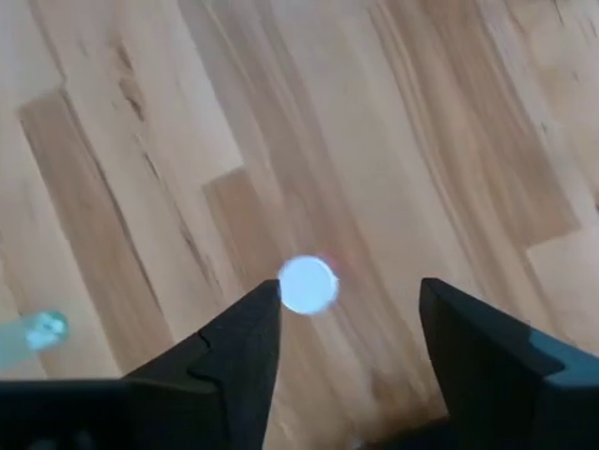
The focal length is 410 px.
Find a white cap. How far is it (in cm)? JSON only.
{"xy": [308, 281], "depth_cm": 18.6}
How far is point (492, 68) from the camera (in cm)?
23.3
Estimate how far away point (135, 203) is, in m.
0.263
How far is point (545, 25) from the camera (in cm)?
22.9
